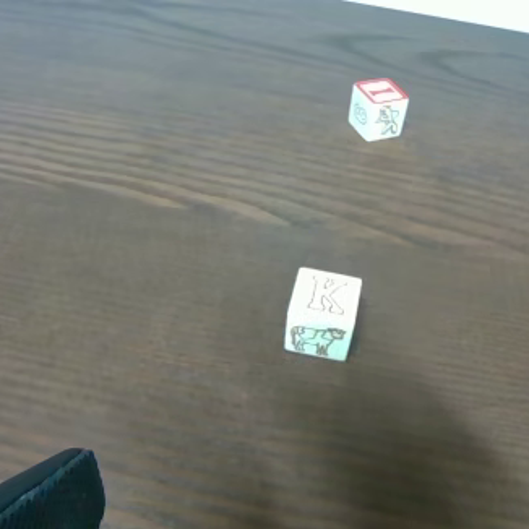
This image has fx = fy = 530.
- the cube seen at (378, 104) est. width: 1.5 in.
